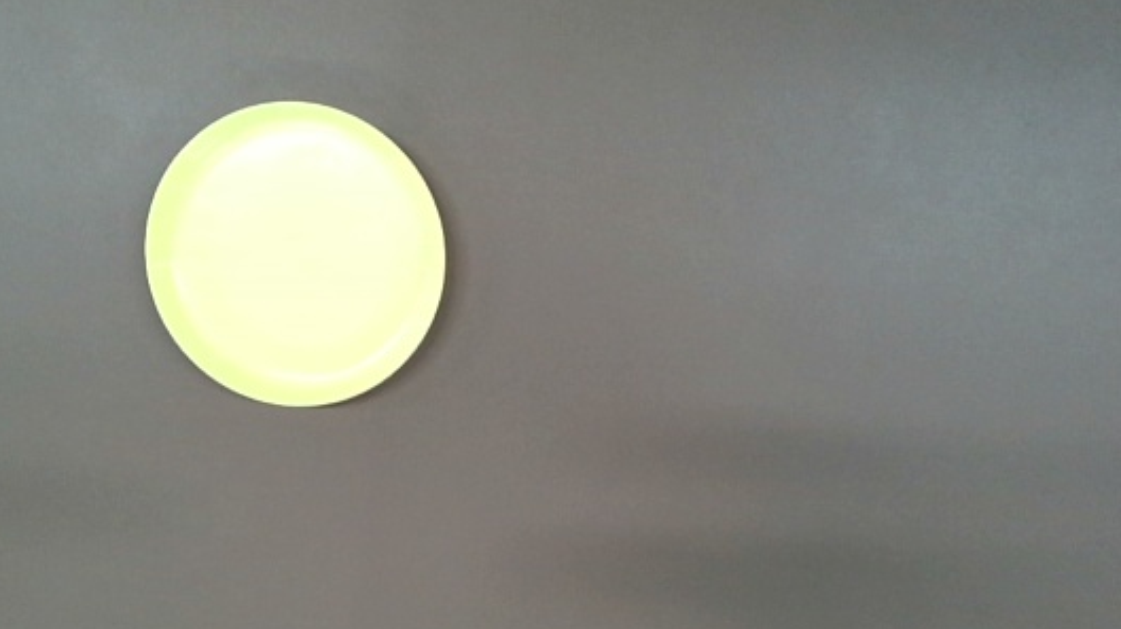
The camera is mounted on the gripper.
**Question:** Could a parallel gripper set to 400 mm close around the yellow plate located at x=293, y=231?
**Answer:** yes

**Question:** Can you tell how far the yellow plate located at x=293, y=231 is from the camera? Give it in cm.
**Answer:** 51.4 cm

